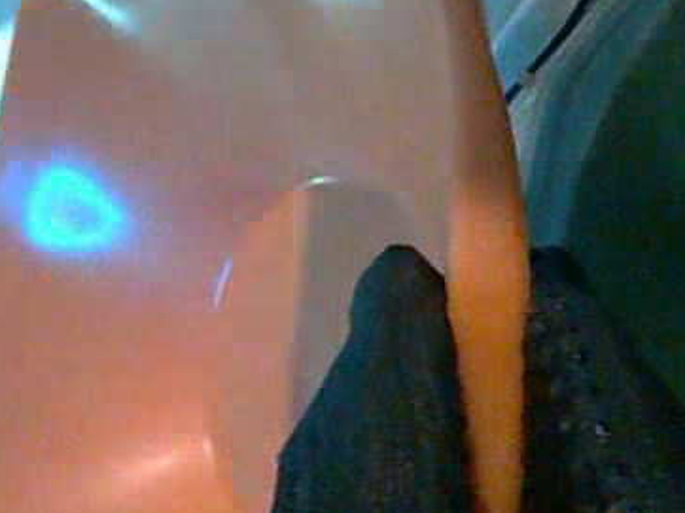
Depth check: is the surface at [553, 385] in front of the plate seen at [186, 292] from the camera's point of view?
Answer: Yes
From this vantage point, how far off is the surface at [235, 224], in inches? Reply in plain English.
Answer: From the lens, the surface at [235, 224] is about 7.7 inches away.
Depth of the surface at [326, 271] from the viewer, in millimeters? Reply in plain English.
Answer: The distance from the camera to the surface at [326, 271] is 160 millimeters.
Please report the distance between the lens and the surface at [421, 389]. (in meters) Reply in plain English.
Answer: From where the picture was taken, the surface at [421, 389] is about 0.065 meters away.
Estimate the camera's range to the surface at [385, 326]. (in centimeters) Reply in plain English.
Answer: From where the picture was taken, the surface at [385, 326] is about 7.1 centimeters away.
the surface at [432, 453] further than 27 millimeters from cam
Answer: Yes
